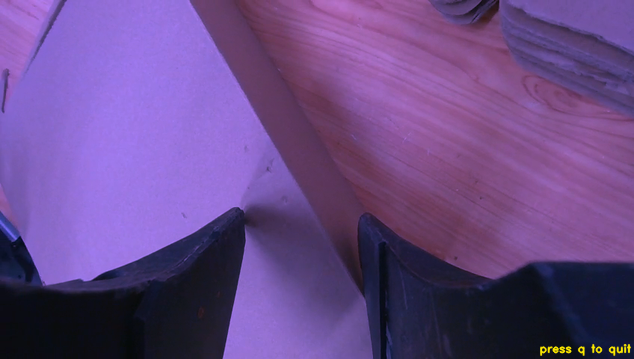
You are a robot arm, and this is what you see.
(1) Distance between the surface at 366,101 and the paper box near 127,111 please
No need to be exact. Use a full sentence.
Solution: The segment joining the surface at 366,101 and the paper box near 127,111 has a length of 132 mm.
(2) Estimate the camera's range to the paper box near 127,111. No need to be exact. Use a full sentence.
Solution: The paper box near 127,111 sits 174 mm from the camera.
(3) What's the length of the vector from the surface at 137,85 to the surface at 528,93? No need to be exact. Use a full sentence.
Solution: Going straight from the surface at 137,85 to the surface at 528,93 covers 193 mm.
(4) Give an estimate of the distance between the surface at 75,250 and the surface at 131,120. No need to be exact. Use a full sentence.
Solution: Between the surface at 75,250 and the surface at 131,120, the distance is 115 mm.
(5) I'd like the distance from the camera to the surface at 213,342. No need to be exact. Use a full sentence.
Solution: Looking through the camera, the surface at 213,342 is about 101 mm away.
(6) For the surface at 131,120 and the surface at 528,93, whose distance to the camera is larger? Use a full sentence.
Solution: Between the surface at 528,93 and the surface at 131,120, the one that lies farther from the camera is the surface at 131,120.
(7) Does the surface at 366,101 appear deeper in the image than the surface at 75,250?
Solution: no
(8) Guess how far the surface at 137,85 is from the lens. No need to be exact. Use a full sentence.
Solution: The surface at 137,85 sits 167 mm from the camera.
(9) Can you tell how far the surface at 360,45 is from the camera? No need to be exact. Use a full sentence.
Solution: The camera is separated from the surface at 360,45 by 177 mm.
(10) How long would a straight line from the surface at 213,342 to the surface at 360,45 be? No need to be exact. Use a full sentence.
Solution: Measured in 3D, the distance from the surface at 213,342 to the surface at 360,45 is 158 mm.
